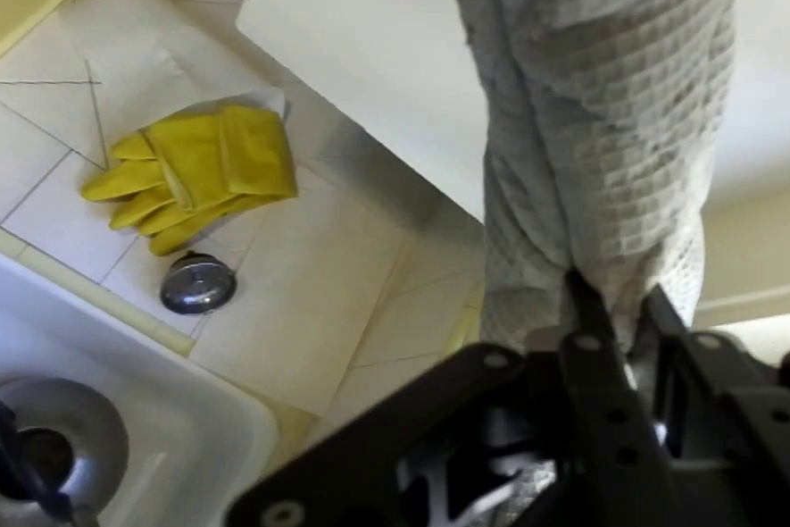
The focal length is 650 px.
(1) Measure the width of the worktop yellow rubber gloves from the image.
Solution: 12.8 centimetres.
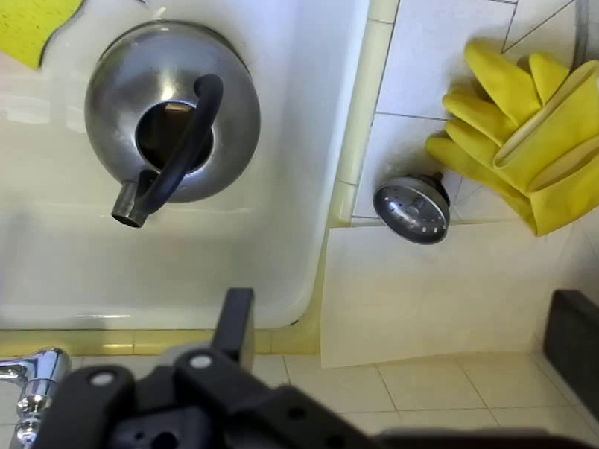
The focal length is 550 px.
(2) Measure the width of the metal strainer from the image.
Solution: 7.4 centimetres.
